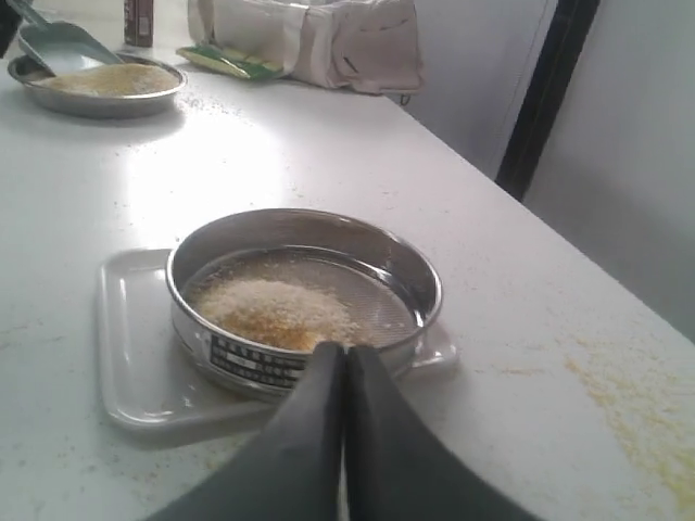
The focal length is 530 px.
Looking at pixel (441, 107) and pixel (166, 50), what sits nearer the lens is pixel (166, 50).
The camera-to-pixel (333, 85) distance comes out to 109.0 centimeters.
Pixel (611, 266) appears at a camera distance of 111.3 centimeters.
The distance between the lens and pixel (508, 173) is 128.1 centimeters.
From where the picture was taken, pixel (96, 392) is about 36.4 centimeters away.
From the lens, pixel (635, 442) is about 39.6 centimeters away.
